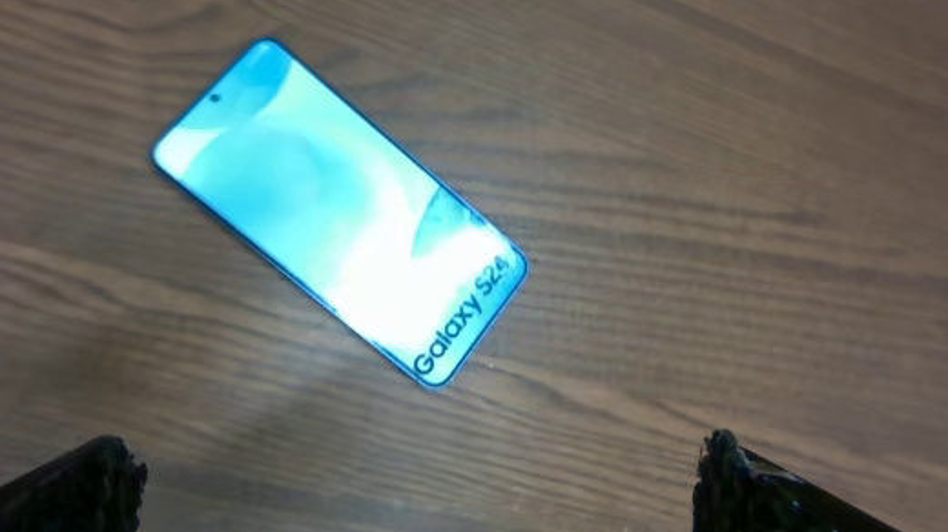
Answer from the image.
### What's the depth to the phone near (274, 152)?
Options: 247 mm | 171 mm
247 mm

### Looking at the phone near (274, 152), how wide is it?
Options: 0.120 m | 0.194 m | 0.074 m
0.074 m

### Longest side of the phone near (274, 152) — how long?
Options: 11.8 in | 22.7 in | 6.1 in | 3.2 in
6.1 in

